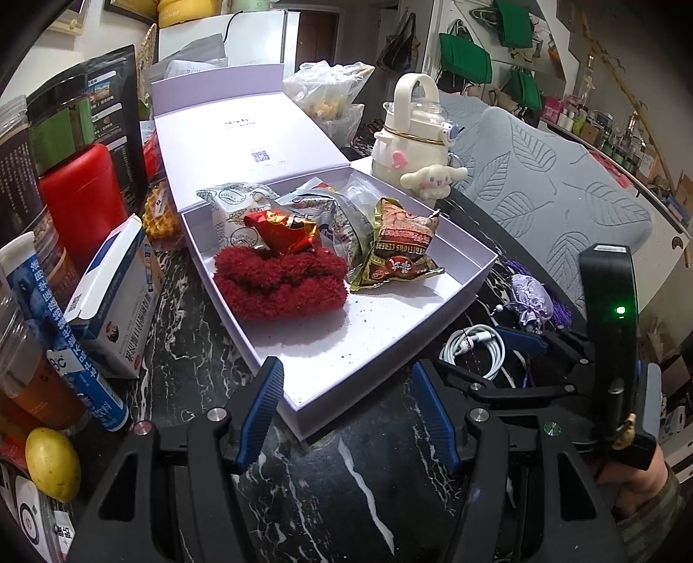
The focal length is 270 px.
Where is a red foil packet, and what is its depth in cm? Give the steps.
Position in the image: (287, 233)
Edges: (279, 209), (285, 254)
Apparent span = sqrt((285 - 279)^2 + (254 - 209)^2) = 45 px
Physical span ≈ 3.5 cm
Depth = focal length * physical span / apparent span = 270 * 3.5 / 45 = 21.0 cm
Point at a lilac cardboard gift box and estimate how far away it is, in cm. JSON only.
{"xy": [225, 124], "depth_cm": 27.9}
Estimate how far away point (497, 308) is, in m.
0.241
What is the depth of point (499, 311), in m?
0.241
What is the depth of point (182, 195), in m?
0.222
